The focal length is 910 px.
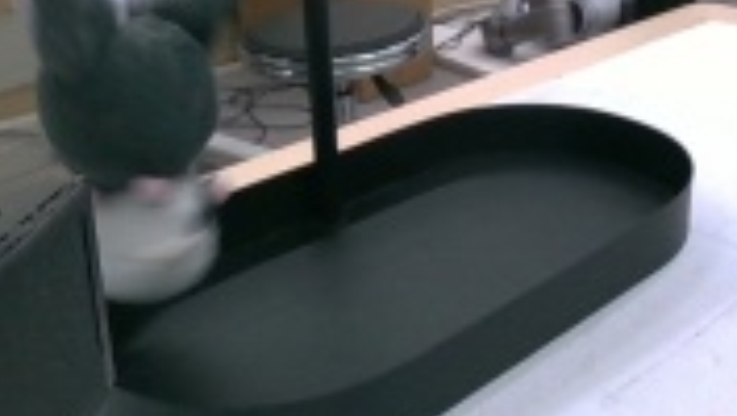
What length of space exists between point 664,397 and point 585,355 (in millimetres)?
36

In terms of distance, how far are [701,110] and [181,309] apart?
343 mm

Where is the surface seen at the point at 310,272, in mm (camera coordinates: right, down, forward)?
(-25, 28, 411)

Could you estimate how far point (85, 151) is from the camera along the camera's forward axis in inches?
12.75

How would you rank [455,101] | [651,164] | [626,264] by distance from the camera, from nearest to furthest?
[626,264]
[651,164]
[455,101]

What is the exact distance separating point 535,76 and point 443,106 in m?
0.095

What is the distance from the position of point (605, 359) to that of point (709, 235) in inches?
4.45

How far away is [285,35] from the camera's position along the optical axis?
146.1cm

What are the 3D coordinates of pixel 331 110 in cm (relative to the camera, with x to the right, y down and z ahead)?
(-1.6, -4.6, 42.1)

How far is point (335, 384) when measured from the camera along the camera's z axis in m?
0.338

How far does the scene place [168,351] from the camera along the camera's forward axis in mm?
365

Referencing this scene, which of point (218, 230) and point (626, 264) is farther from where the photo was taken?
point (218, 230)

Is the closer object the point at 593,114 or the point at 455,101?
the point at 593,114

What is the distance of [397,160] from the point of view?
47.6 centimetres

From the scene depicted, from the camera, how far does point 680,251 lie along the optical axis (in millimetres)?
401

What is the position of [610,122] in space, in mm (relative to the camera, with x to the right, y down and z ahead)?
(130, -46, 476)

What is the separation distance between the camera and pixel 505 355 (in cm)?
33.0

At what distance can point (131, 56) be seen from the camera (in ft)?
1.024

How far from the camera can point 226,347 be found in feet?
1.193

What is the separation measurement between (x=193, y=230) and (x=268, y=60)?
1079 millimetres

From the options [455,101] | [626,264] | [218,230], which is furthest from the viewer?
[455,101]

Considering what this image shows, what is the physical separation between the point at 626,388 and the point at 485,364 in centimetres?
5.1

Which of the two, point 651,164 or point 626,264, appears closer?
point 626,264
